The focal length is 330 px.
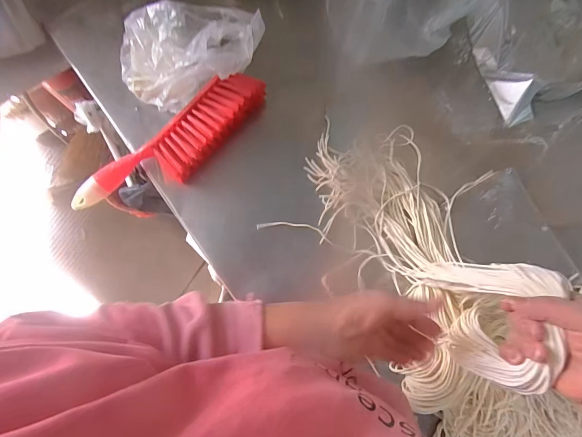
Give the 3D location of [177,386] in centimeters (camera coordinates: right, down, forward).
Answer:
(-6.0, 8.9, 16.8)

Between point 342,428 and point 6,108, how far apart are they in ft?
5.005

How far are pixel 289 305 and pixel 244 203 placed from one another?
0.222 metres

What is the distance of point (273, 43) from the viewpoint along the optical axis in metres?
0.558

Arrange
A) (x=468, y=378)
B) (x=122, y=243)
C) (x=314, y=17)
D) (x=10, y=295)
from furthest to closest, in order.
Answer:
(x=10, y=295) → (x=122, y=243) → (x=314, y=17) → (x=468, y=378)

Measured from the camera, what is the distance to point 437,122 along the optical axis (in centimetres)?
54.6

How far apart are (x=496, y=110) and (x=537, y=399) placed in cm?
43.7

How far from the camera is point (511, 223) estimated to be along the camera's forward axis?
1.699 feet

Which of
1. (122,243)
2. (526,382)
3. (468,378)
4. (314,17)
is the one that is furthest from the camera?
(122,243)

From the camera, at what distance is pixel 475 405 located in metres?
0.434

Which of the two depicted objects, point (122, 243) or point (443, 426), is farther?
point (122, 243)

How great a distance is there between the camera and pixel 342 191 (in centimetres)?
50.6

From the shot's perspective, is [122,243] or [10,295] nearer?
[122,243]

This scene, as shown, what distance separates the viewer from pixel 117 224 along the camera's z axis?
117.9cm

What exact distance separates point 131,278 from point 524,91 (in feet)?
3.989

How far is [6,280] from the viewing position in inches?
64.86

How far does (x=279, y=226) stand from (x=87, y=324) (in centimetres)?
28.9

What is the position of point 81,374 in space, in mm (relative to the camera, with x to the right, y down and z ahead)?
(-103, 77, 158)

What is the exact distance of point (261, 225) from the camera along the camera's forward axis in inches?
19.55

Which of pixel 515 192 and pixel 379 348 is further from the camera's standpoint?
pixel 515 192

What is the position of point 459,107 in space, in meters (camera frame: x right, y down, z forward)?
(0.274, -0.177, 0.552)

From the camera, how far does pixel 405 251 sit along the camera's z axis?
48.6 cm

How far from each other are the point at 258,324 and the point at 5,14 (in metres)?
0.568
